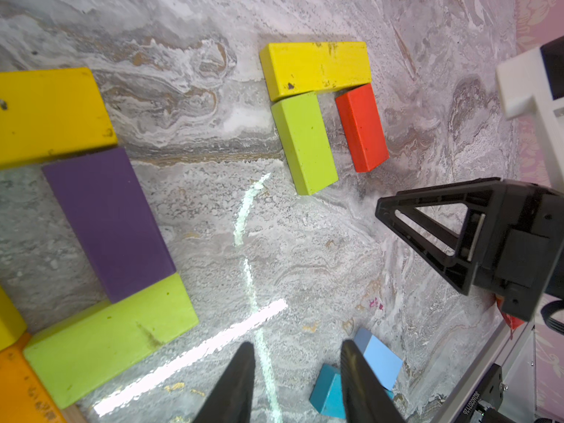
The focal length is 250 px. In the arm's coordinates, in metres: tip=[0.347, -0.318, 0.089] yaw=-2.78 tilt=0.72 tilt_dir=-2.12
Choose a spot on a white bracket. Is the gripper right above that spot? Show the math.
White bracket: at (544, 106)
Going straight down, the gripper lands at: (230, 292)
Offset right in the image ≈ 0.141 m
Offset up in the image ≈ 0.103 m
Image right, in the arm's axes = (cos(yaw), sin(yaw)) = (cos(-2.78), sin(-2.78)) = (-0.935, -0.354)
Image up, in the arm's axes = (-sin(yaw), cos(yaw)) = (0.354, -0.935)
Move = offset right × image right + offset up × image up = 0.141 × (-0.935, -0.354) + 0.103 × (0.354, -0.935) = (-0.095, -0.146) m
New position = tip + move = (0.347, -0.318) + (-0.095, -0.146) = (0.252, -0.464) m
Length of the move = √((-0.095)² + (-0.146)²) = 0.174 m
Lined up (within 0.02 m)? 0.174 ≥ 0.02, so no
